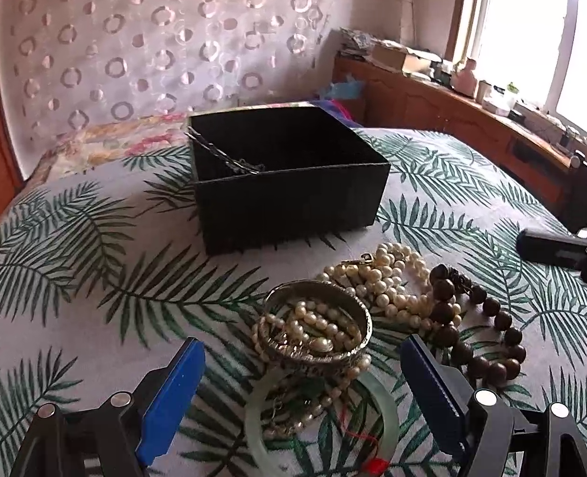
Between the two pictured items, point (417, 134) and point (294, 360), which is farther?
point (417, 134)

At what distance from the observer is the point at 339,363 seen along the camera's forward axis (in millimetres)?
116

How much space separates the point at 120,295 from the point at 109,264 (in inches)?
1.27

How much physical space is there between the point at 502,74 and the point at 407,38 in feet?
2.432

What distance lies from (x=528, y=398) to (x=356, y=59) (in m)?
2.220

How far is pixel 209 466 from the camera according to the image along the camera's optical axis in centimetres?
9.4

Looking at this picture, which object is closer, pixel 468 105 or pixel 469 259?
pixel 469 259

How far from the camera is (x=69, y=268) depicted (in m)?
0.168

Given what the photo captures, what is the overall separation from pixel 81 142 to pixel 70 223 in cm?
111.8

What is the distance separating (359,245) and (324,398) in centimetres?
11.5

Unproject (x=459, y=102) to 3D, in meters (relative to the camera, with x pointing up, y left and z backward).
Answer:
(0.704, -0.819, -1.167)

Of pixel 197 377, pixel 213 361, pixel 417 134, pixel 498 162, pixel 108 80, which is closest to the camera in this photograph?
pixel 197 377

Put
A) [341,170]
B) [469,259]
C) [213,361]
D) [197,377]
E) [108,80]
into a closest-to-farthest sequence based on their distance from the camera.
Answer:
[197,377] → [213,361] → [341,170] → [469,259] → [108,80]

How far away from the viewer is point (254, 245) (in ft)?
0.628

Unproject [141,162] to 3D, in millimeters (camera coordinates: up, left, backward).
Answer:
(89, 171, -286)

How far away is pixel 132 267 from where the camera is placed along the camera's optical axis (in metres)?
0.175

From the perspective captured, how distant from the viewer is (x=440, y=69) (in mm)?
1483

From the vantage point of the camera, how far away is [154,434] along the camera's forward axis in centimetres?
6.1

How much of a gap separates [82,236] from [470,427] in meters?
0.269

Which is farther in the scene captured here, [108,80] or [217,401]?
[108,80]

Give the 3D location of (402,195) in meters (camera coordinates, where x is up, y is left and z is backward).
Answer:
(0.042, -0.104, -0.262)

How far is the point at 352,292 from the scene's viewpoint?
0.546ft

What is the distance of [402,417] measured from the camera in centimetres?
11.6
